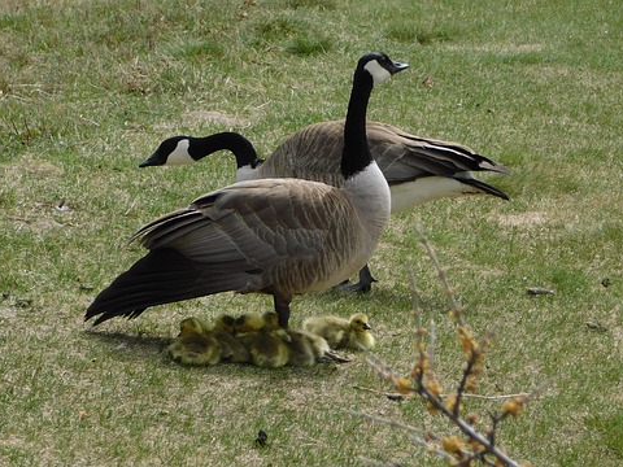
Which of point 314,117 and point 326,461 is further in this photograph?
point 314,117

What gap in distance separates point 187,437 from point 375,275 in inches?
191

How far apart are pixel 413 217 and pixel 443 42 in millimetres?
10090

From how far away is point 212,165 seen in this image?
18686mm

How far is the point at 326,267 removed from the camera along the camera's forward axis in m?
12.2

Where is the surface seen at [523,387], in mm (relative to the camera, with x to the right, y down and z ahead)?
(1047, 759, 12010)

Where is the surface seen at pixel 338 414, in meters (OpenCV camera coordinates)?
(0.12, 0.82, 11.01)

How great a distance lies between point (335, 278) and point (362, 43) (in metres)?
13.8

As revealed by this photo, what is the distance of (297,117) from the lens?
20937mm

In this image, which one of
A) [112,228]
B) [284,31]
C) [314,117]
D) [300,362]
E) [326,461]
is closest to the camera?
[326,461]

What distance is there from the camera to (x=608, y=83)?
2427cm

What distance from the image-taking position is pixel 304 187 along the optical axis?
41.3ft

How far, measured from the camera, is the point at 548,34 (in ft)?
90.8

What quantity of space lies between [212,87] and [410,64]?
3.25 m

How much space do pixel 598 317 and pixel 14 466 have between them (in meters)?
5.09

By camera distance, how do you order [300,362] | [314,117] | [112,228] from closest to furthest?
[300,362] < [112,228] < [314,117]

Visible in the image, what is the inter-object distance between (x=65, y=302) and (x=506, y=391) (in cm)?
269

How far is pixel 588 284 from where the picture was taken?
14839mm

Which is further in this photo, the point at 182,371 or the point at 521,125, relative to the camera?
the point at 521,125

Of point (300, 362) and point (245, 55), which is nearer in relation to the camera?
point (300, 362)

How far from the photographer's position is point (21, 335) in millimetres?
12271

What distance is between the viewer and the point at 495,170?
48.0 ft

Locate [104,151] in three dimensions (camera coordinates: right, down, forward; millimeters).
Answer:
(-1592, -634, 18716)
